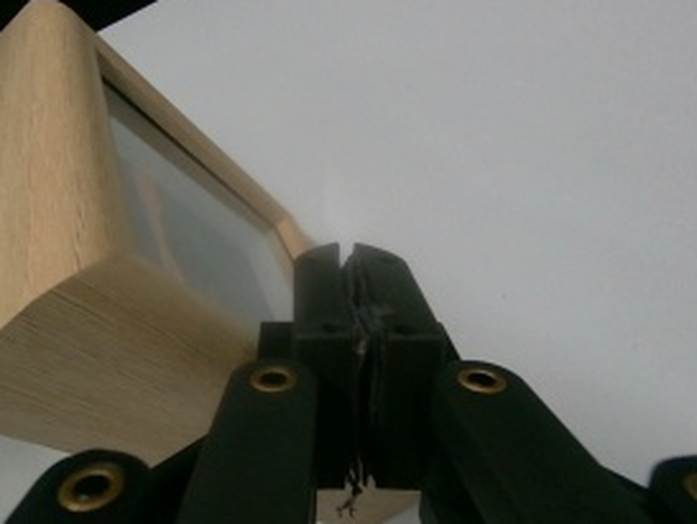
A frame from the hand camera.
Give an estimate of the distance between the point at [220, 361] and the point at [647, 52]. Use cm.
~29.2 cm
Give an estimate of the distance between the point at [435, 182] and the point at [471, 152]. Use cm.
~2.5 cm
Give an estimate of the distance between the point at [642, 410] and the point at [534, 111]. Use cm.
~15.4 cm
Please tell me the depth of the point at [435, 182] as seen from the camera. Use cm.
~24.8 cm
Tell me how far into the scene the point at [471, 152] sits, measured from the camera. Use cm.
~25.9 cm
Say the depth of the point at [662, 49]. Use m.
~0.290 m
